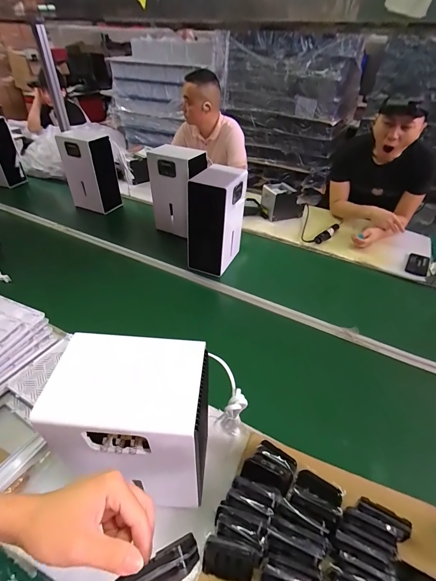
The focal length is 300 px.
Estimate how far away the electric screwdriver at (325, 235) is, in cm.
135.2
